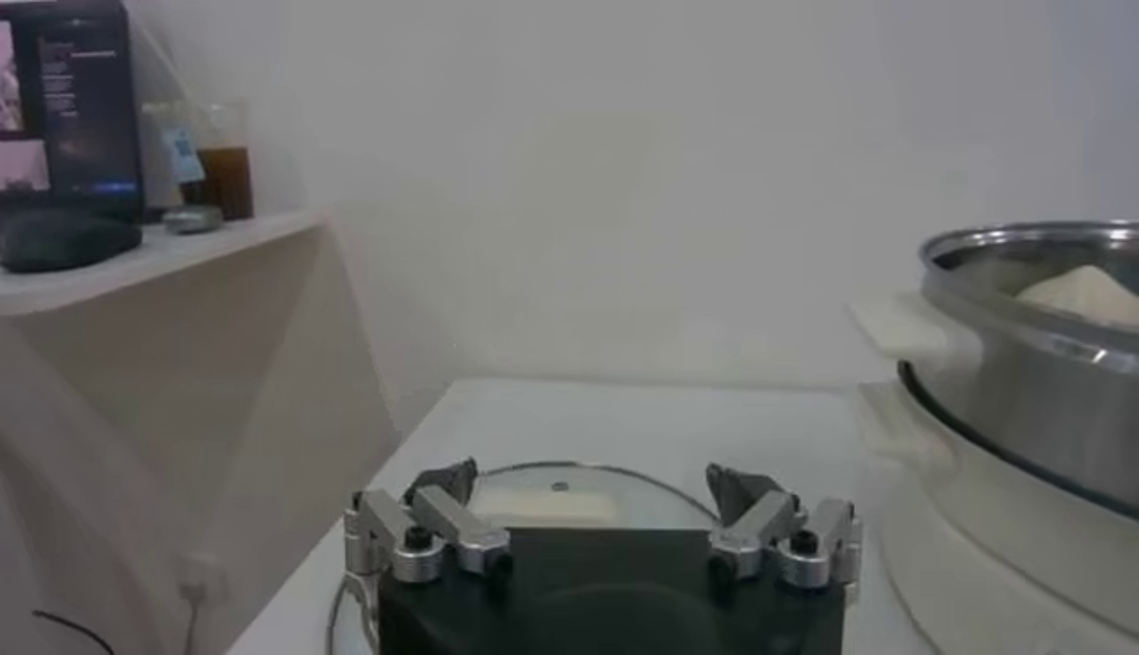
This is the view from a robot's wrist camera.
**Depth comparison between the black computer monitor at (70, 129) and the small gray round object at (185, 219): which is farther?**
black computer monitor

